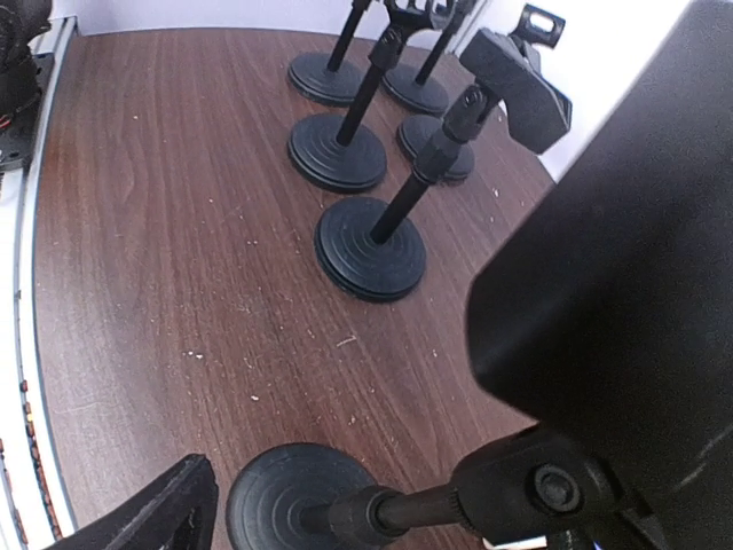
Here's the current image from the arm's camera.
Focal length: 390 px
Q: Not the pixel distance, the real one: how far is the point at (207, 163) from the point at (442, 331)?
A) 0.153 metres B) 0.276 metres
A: B
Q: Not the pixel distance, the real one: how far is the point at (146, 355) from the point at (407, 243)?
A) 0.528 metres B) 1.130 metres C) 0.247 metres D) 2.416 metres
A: C
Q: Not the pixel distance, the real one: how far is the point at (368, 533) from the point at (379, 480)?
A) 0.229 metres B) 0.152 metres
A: B
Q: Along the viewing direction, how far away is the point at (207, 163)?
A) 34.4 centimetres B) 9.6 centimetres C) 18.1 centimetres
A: A
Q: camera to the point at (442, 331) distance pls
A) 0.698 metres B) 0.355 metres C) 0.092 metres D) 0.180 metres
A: B
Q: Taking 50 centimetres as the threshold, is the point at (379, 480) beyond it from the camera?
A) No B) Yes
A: A
